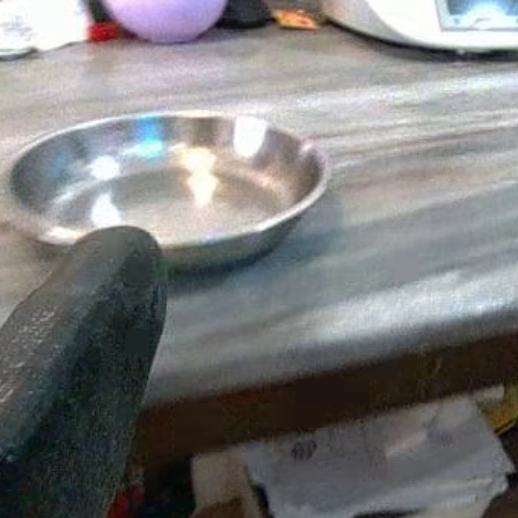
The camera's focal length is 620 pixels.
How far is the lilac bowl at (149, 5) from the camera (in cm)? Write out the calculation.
Actual size ≈ 12.3 cm
Edge pixels: (104, 5), (225, 5)
Size in the image = 225 - 104 = 121 px
Depth = focal length * actual size / size in the image = 620 * 12.3 / 121 = 63.0 cm
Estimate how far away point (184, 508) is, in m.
0.898
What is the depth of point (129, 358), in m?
0.085
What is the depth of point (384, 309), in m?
0.278
